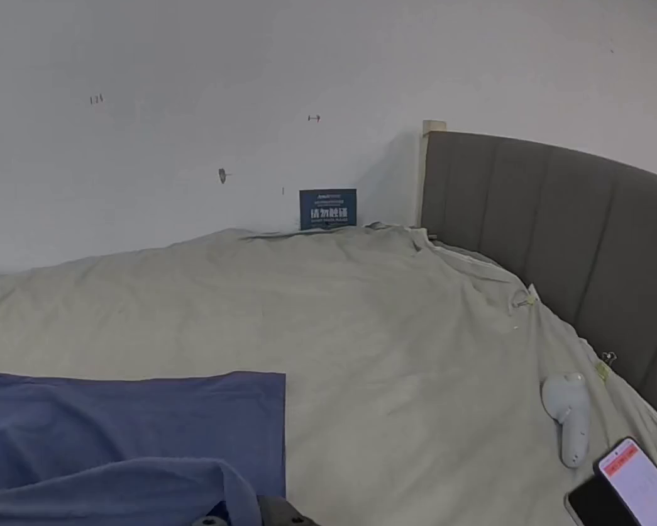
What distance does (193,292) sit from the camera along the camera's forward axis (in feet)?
2.051

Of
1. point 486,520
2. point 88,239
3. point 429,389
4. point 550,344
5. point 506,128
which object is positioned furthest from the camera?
point 506,128

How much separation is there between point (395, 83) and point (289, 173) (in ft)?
1.440

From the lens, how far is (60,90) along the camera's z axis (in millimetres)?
778

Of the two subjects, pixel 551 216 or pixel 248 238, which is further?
pixel 248 238

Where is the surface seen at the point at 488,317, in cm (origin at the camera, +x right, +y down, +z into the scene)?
(26.3, 7.6, 55.1)

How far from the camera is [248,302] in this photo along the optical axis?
0.586m

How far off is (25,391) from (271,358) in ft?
1.131

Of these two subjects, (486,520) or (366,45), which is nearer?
(486,520)

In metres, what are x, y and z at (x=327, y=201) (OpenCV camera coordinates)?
(0.002, -0.192, 1.110)

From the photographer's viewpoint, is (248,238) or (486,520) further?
(248,238)

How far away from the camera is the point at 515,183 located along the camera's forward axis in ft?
2.162

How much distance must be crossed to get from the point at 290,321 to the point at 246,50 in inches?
31.72

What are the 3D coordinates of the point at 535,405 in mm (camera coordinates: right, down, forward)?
(262, 155, 375)

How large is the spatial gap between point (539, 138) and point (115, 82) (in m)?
1.421

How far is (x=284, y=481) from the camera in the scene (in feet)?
0.903

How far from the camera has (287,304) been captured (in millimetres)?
581

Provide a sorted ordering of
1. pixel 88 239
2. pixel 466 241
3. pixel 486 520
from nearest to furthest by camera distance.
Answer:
1. pixel 486 520
2. pixel 466 241
3. pixel 88 239

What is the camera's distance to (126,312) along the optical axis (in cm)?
55.4

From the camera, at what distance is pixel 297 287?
642 mm

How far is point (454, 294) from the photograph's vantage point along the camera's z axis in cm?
61.8

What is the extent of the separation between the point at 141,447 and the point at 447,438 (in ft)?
1.043

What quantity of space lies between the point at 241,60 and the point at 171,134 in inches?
11.41
